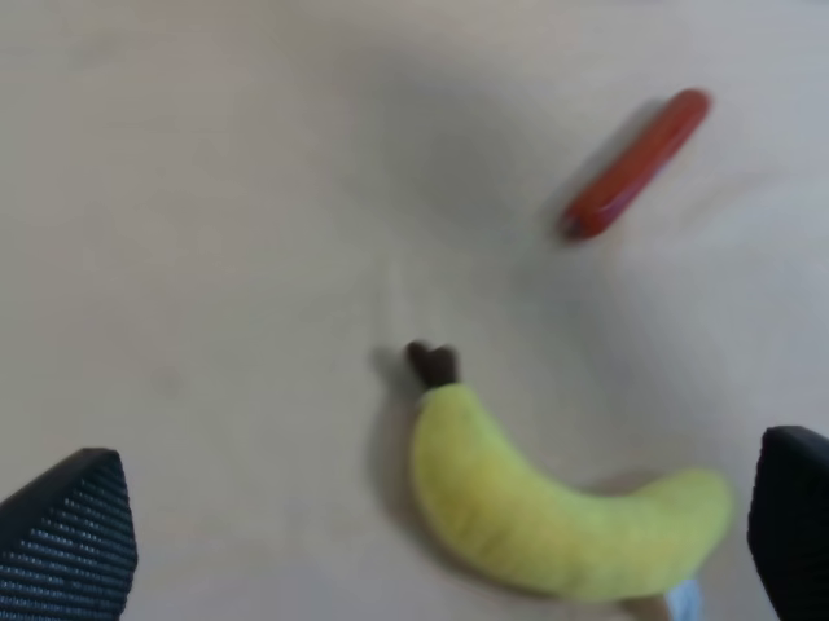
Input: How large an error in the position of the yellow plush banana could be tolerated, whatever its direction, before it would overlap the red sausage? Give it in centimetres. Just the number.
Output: 13.9
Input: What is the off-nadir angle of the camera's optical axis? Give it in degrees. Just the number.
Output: 34
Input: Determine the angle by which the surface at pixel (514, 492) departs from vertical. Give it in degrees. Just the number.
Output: 85
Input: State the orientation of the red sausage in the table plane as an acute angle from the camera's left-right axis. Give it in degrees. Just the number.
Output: 51
